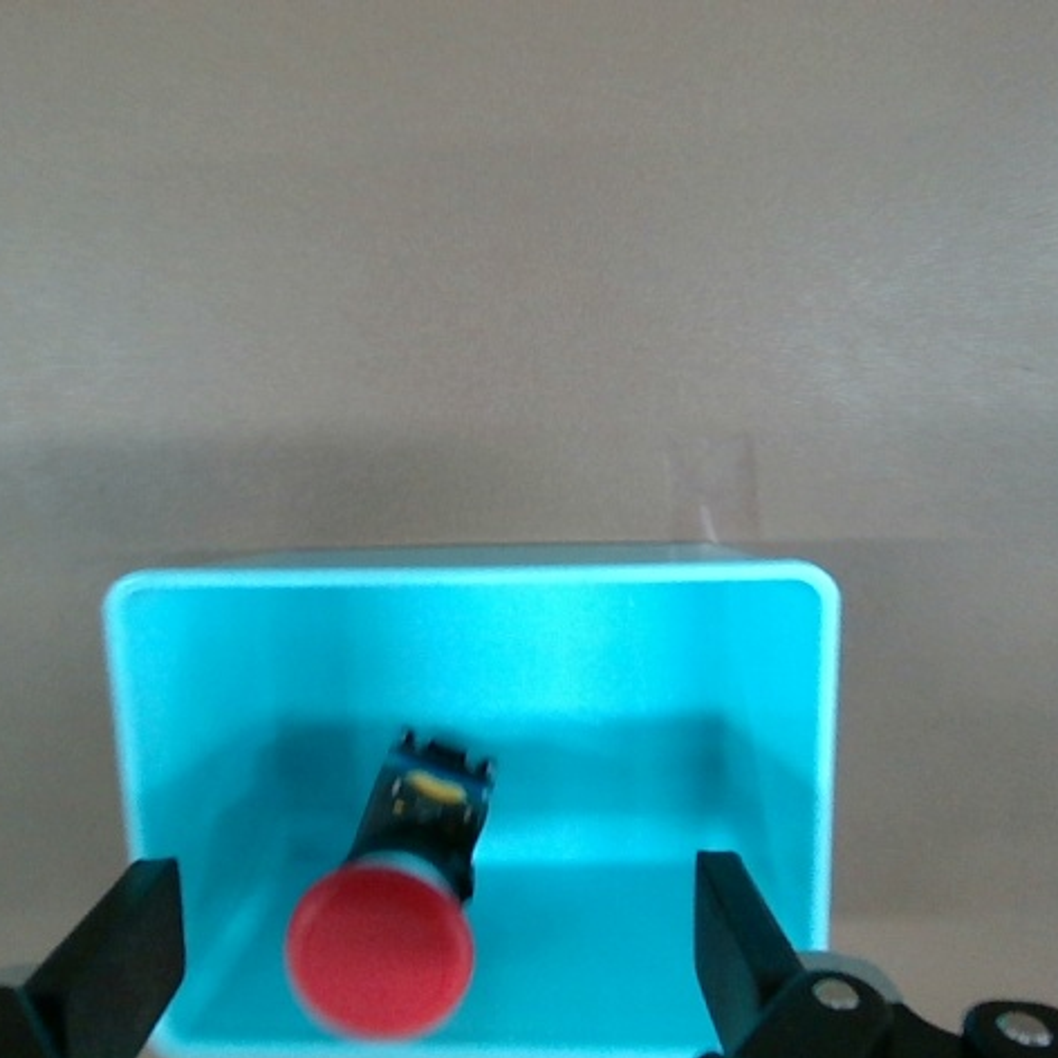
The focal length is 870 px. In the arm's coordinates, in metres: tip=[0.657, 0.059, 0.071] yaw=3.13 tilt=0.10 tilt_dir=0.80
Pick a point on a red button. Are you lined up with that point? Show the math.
Red button: at (386, 933)
Spot straight below the gripper: (483, 714)
Offset right in the image ≈ -0.015 m
Offset up in the image ≈ -0.020 m
Image right, in the arm's axes = (cos(yaw), sin(yaw)) = (cos(3.13), sin(3.13)) = (-1.000, 0.012)
Image up, in the arm's axes = (-sin(yaw), cos(yaw)) = (-0.012, -1.000)
Move = offset right * image right + offset up * image up = -0.015 * (-1.000, 0.012) + (-0.020) * (-0.012, -1.000) = (0.015, 0.020) m
New position = tip + move = (0.657, 0.059) + (0.015, 0.020) = (0.672, 0.079) m
Length of the move = sqrt(0.015^2 + 0.020^2) = 0.025 m
Lined up (within 0.02 m)? 0.025 >= 0.02, so no
